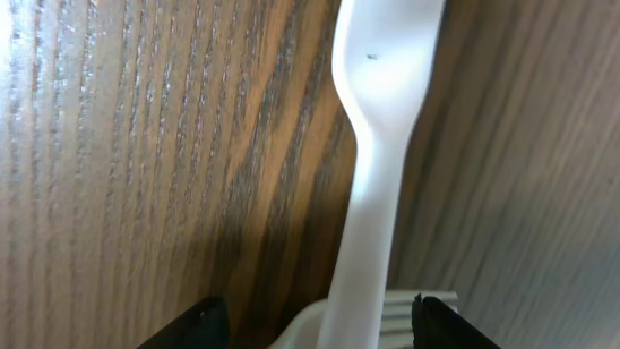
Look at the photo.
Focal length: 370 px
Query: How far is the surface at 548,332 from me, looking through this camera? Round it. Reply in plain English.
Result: Measured from the camera, the surface at 548,332 is 6 inches away.
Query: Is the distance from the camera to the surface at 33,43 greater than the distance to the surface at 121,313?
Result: No.
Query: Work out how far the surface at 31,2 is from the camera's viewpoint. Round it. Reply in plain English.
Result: Along the camera's viewing axis, the surface at 31,2 is 3 inches out.
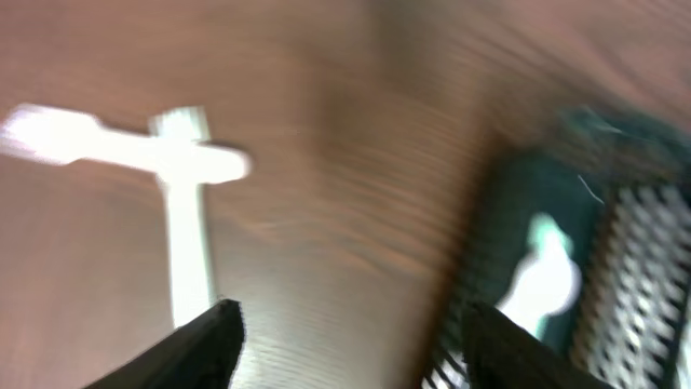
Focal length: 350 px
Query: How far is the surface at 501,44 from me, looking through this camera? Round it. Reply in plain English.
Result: Measured from the camera, the surface at 501,44 is 12 inches away.
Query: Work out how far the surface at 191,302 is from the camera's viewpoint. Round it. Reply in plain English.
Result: Along the camera's viewing axis, the surface at 191,302 is 10 inches out.
